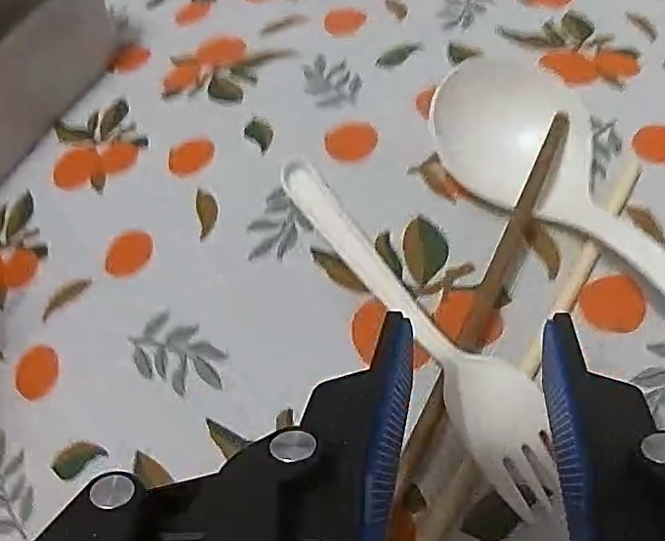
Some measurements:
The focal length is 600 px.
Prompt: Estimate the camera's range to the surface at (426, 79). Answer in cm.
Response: 24.0 centimeters

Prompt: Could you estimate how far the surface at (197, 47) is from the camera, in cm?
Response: 28.6 centimeters

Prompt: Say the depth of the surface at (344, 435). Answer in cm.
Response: 8.5 centimeters

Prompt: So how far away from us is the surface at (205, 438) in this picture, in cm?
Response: 17.4 centimeters

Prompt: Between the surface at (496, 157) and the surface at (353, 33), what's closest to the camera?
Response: the surface at (496, 157)

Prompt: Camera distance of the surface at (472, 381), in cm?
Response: 15.5 centimeters

